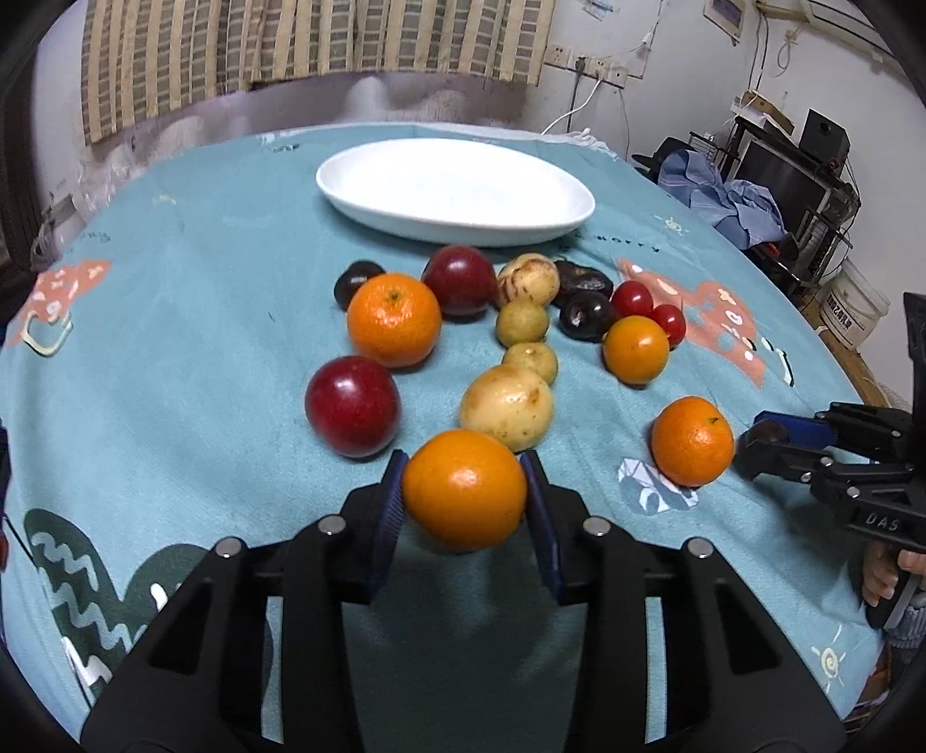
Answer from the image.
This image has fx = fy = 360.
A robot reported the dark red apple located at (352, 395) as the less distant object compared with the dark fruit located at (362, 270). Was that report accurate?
Yes.
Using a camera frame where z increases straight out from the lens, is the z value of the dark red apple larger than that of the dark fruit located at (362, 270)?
No.
